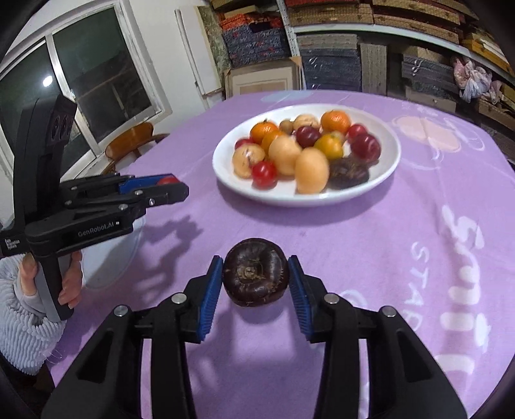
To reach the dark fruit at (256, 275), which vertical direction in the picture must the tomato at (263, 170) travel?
Down
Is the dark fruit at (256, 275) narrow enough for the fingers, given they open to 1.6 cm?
No
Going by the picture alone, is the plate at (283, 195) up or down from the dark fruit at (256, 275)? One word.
Up
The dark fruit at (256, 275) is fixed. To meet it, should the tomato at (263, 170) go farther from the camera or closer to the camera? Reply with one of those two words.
Closer
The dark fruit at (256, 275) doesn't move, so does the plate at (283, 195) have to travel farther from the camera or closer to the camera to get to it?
Closer
